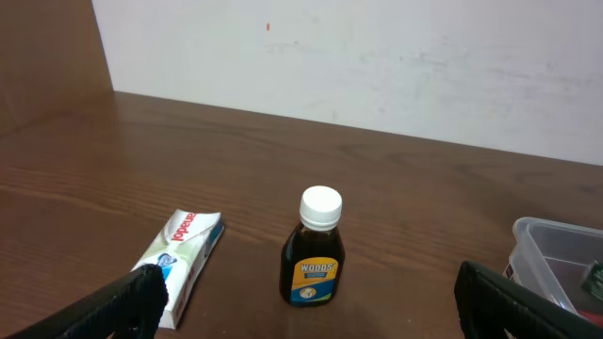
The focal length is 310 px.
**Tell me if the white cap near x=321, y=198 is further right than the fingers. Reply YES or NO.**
YES

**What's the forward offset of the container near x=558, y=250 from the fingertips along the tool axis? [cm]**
About 12.2 cm.

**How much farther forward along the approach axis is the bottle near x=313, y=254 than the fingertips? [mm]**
Roughly 109 mm.

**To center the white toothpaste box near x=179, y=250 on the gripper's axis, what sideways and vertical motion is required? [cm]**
You'd move 11.0 cm to the left and 11.0 cm down.

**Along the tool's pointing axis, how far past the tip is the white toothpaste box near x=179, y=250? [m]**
0.139 m.

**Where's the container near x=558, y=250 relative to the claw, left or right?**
The container near x=558, y=250? right.

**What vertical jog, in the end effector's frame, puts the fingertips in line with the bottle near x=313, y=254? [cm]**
The up/down move of the end effector in its own frame that lines it up with the bottle near x=313, y=254 is 8.7 cm down.

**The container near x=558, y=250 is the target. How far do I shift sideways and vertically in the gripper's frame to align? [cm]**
The in-plane displacement from the gripper axis to the container near x=558, y=250 amounts to 20.6 cm to the right and 9.4 cm down.

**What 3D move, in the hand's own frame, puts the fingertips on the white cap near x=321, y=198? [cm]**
The fingertips will meet the white cap near x=321, y=198 after a gripper-frame move of 1.3 cm to the right, 4.3 cm down and 11.9 cm forward.

